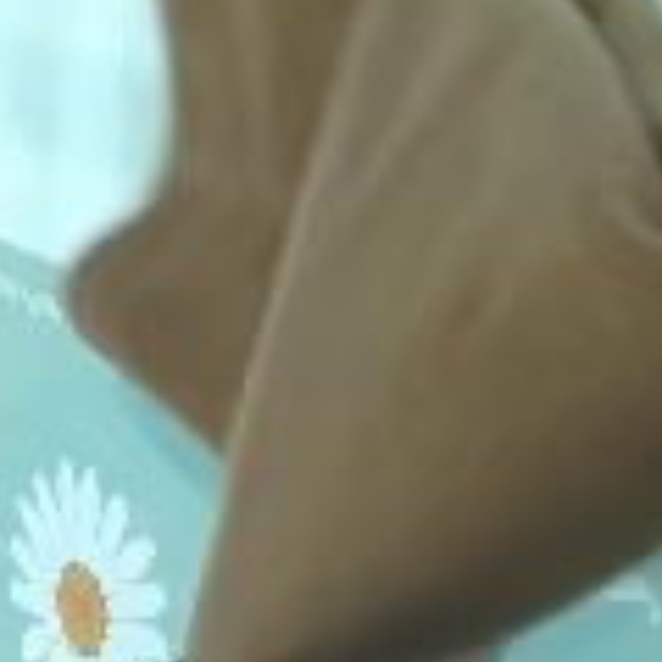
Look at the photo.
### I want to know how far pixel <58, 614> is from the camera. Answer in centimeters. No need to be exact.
55 cm

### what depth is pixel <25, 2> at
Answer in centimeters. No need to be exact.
51 cm

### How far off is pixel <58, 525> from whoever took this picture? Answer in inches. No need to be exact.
21 in

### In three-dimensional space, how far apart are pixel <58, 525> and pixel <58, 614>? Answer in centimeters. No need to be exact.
4 cm

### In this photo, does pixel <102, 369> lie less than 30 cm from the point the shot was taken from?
no

